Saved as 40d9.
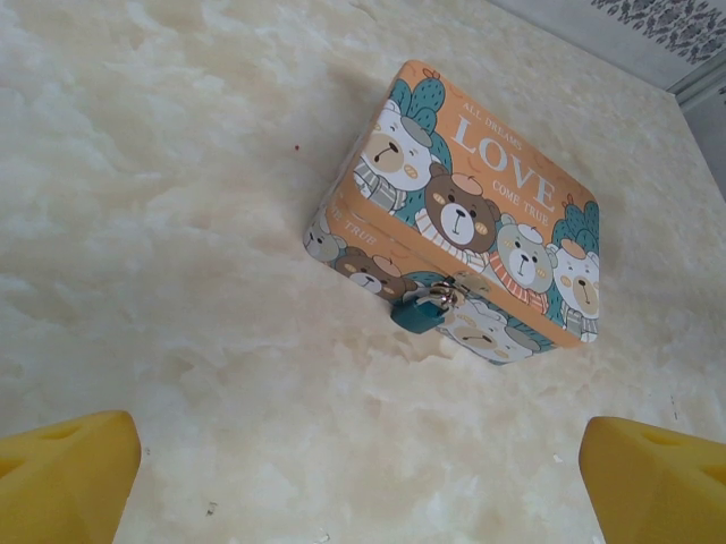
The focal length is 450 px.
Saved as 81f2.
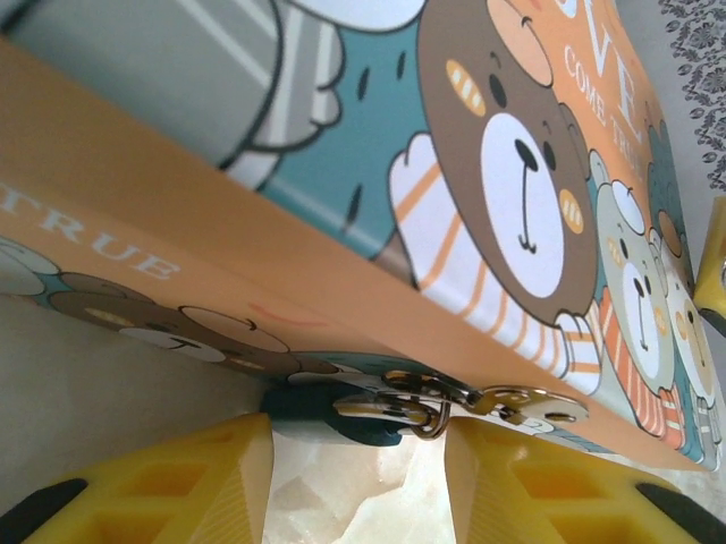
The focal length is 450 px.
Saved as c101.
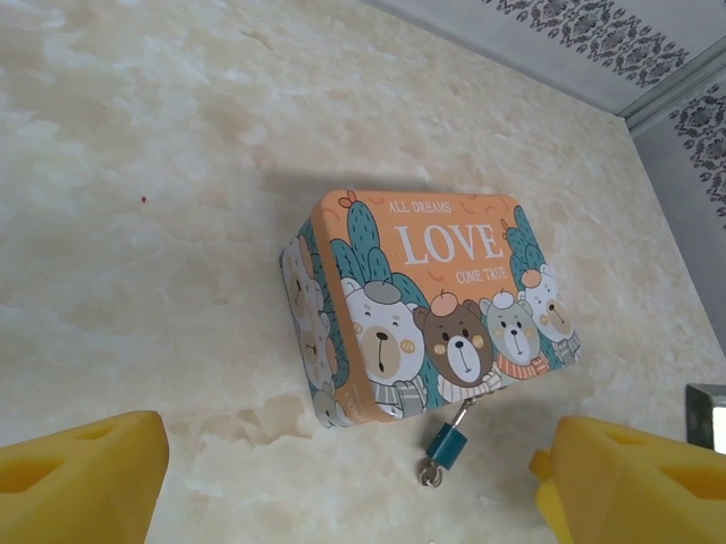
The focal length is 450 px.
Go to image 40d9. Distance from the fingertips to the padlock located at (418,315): one hundred eighty-two millimetres.
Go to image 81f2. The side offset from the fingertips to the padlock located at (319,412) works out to nine millimetres left.
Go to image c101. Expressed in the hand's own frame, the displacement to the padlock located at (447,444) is fifty-eight millimetres right, one hundred fifty-three millimetres down and one hundred forty-two millimetres forward.
